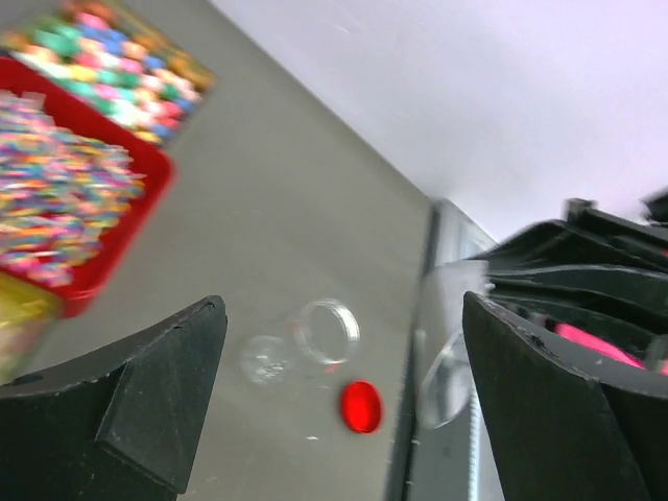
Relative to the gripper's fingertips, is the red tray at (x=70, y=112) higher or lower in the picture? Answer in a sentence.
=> In the picture, the red tray at (x=70, y=112) appears higher than the gripper's fingertips.
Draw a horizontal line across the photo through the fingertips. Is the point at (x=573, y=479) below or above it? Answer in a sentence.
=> The point at (x=573, y=479) appears below the fingertips in the photo.
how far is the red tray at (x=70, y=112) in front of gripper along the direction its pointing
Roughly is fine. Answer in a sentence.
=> Depth-wise, along the approach, the red tray lies in front of the fingers by 291 millimetres.
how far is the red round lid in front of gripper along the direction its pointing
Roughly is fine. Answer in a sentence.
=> Depth-wise, along the approach, the red round lid lies in front of the fingers by 112 millimetres.
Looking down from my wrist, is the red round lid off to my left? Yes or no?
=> no
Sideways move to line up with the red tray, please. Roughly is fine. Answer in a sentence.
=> For the fingers to line up with the red tray, the hand should shift 280 millimetres left.
